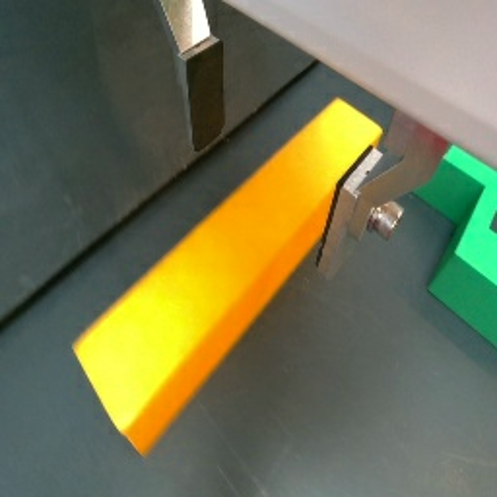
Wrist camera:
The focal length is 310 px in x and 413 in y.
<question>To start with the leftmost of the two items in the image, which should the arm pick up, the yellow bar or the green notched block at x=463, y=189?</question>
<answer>the yellow bar</answer>
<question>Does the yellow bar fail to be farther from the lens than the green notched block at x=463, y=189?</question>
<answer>yes</answer>
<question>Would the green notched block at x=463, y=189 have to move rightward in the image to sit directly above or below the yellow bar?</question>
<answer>no</answer>
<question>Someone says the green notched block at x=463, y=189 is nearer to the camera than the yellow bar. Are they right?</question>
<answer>no</answer>
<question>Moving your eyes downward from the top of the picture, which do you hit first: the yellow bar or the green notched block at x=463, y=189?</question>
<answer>the green notched block</answer>
